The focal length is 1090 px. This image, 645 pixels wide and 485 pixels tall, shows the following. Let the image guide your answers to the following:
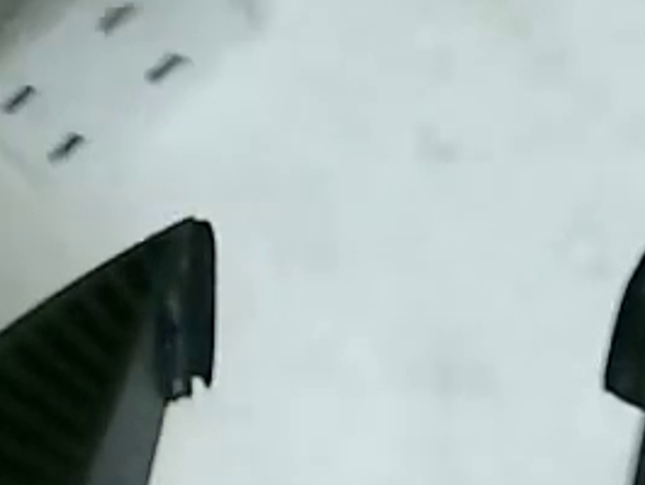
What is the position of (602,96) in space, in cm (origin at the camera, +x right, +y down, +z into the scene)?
(5.2, -2.7, 20.4)

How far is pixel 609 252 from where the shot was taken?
0.220m

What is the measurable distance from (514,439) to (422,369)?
2.7 centimetres

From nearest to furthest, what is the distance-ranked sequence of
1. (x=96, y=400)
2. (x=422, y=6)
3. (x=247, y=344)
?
(x=96, y=400)
(x=422, y=6)
(x=247, y=344)

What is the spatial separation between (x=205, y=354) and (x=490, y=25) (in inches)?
3.86

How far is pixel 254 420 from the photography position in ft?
0.778

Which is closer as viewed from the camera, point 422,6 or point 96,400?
point 96,400

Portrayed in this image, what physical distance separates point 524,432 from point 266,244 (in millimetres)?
70

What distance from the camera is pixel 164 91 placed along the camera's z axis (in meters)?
0.202

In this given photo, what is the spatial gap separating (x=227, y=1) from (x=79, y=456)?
11.7 cm

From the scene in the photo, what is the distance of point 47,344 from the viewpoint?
0.107 meters

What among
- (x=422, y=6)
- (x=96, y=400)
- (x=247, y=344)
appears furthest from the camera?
(x=247, y=344)

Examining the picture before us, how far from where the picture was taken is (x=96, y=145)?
20.7cm

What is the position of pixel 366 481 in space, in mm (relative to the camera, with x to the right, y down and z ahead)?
(9, 51, 245)

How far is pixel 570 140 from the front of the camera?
0.208 metres

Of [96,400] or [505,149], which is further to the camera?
[505,149]

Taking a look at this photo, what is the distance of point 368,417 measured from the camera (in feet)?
0.779

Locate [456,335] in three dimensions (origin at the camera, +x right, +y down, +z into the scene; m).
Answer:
(0.027, 0.019, 0.228)

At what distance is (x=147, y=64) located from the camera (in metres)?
0.199

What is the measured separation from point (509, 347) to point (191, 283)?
0.398ft

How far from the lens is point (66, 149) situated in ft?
0.680
